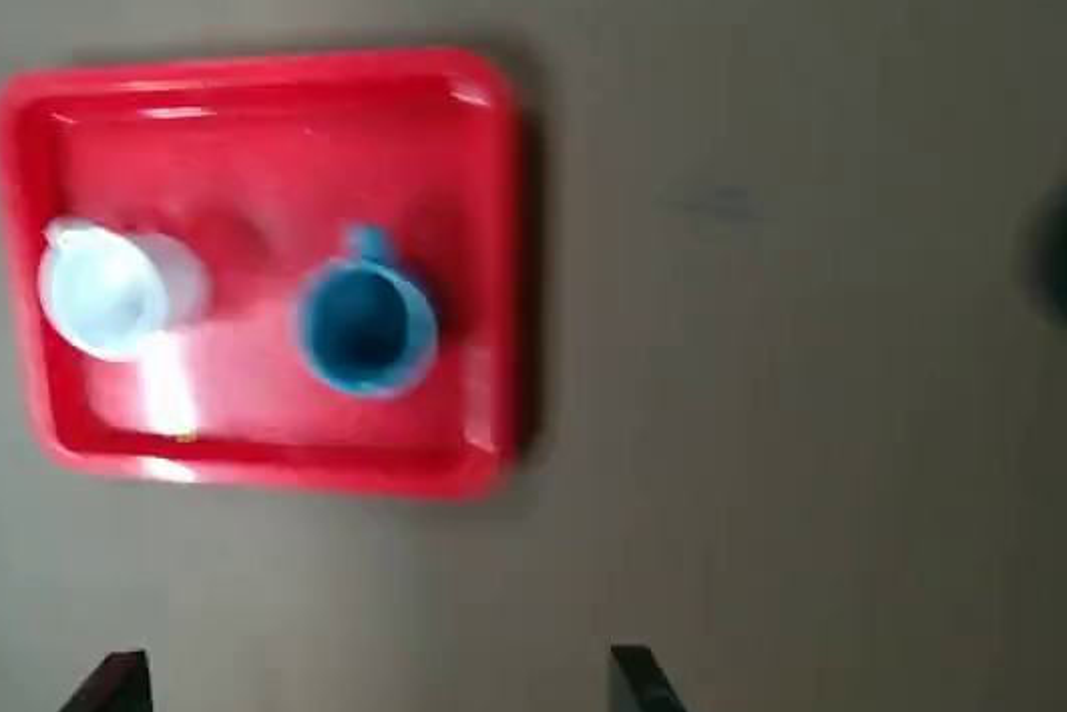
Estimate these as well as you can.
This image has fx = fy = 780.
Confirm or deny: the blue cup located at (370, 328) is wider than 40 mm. Yes
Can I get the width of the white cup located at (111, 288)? About 99 mm across.
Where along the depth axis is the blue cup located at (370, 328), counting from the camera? Estimated at 491 mm.
